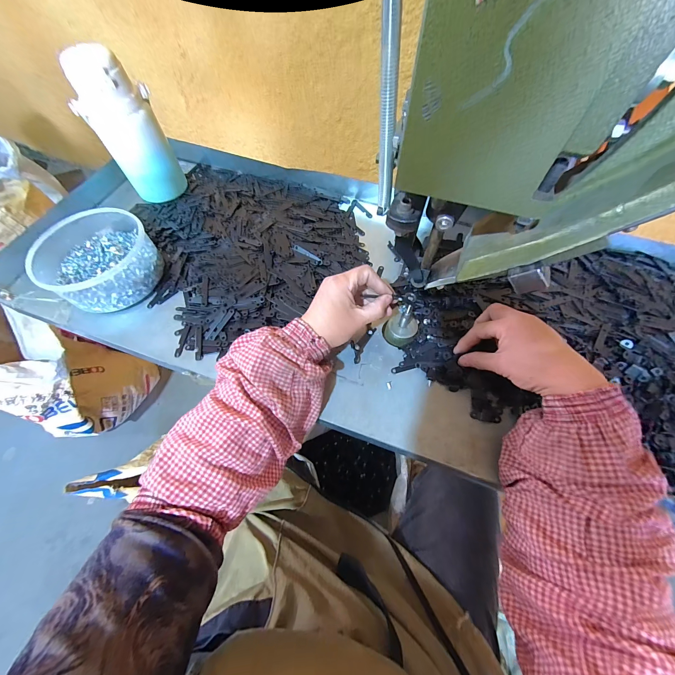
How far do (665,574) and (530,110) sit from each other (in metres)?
0.347

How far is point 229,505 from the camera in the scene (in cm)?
27.5

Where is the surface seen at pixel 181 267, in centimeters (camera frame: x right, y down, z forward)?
(-24.6, -11.0, 45.0)

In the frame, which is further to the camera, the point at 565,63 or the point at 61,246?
the point at 61,246

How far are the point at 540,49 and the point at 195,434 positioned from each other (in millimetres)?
352

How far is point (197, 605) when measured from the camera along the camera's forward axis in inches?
8.84

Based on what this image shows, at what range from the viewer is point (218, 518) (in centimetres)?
27.2

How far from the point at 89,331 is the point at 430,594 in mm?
619

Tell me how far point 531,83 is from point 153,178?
0.578 meters

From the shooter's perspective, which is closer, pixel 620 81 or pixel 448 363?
pixel 620 81

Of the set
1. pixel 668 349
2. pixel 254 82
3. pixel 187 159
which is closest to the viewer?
pixel 668 349

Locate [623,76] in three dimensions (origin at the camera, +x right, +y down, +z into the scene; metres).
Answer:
(0.117, -0.107, 0.117)

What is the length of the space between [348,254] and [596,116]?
0.350 meters

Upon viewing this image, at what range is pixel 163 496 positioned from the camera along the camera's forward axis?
0.831ft

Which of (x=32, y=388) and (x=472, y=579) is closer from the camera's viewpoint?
(x=472, y=579)

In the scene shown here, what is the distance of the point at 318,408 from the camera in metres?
0.334

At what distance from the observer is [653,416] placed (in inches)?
12.78

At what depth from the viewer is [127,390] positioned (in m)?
1.120

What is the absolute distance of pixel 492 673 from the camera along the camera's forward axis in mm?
358

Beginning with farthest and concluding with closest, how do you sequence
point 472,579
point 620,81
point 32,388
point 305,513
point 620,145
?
point 32,388
point 305,513
point 472,579
point 620,145
point 620,81

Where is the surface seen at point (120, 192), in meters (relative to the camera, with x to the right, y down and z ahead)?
(-0.429, -0.287, 0.565)

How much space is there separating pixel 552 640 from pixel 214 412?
348mm

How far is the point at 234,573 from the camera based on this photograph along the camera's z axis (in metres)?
0.426
